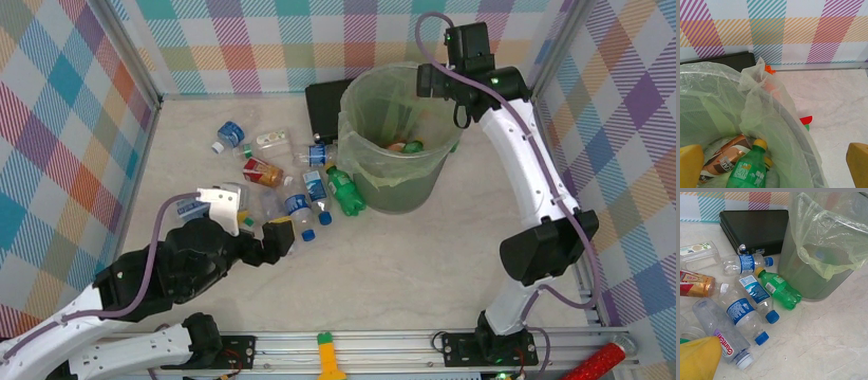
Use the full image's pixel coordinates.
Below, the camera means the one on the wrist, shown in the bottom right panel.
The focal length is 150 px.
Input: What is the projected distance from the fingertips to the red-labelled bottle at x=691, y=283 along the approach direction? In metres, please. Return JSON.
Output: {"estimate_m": 0.253}
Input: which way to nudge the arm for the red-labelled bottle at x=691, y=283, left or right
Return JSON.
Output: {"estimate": "left"}
